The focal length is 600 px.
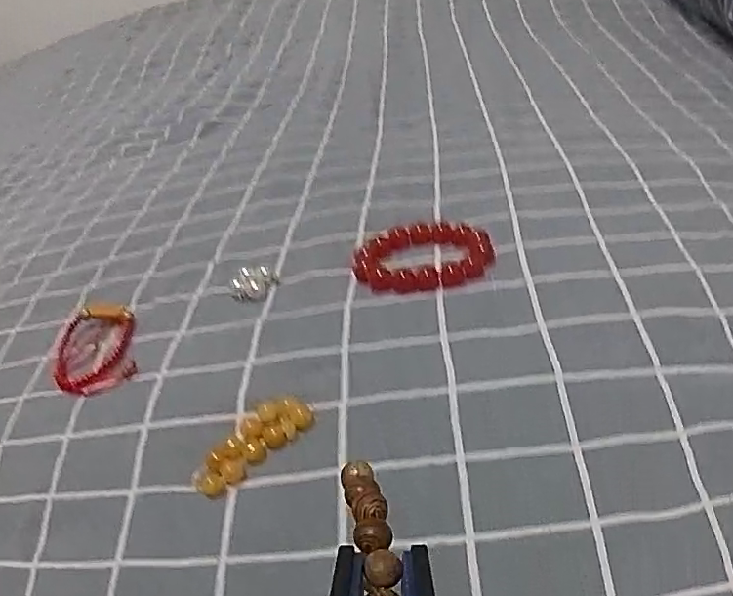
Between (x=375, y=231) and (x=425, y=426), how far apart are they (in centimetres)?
17.2

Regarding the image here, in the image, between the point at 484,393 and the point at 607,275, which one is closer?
the point at 484,393

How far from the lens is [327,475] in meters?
0.25

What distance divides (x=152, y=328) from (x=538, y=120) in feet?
1.23

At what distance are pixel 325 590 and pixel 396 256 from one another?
214mm

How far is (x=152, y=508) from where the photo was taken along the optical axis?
246mm

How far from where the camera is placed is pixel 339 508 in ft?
0.76

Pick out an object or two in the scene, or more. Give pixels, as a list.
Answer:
- wooden bead bracelet [377,564]

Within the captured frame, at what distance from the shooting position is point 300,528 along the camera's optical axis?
0.749 ft

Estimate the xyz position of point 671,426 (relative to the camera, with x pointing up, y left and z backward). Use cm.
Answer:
(-5.2, -13.4, -23.6)

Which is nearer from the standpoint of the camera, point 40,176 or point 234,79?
point 40,176

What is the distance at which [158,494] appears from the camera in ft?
0.82

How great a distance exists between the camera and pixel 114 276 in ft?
1.37

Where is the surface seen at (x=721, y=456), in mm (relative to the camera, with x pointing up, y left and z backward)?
(-62, -152, -219)

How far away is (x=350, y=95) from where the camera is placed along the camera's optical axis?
0.65 m

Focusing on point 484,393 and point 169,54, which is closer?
point 484,393

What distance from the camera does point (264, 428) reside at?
10.44 inches

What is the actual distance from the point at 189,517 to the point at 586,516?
166 millimetres
